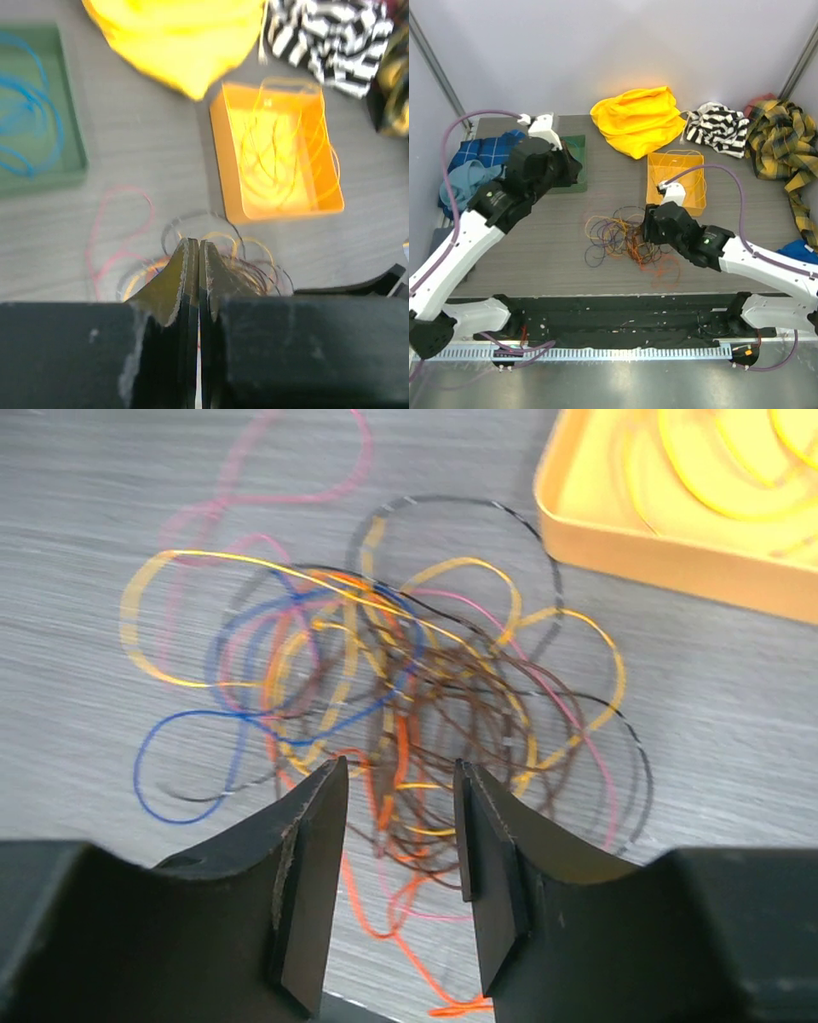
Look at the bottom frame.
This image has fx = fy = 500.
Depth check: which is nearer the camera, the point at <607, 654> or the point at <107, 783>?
Checking the point at <607, 654> against the point at <107, 783>, the one with less depth is the point at <607, 654>.
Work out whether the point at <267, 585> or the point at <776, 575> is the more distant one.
Of the point at <267, 585> and the point at <776, 575>, the more distant from the viewpoint is the point at <267, 585>.
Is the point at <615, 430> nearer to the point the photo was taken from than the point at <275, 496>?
Yep
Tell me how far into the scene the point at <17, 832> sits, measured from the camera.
Measured from the camera, the point at <17, 832> is 0.35 metres away.
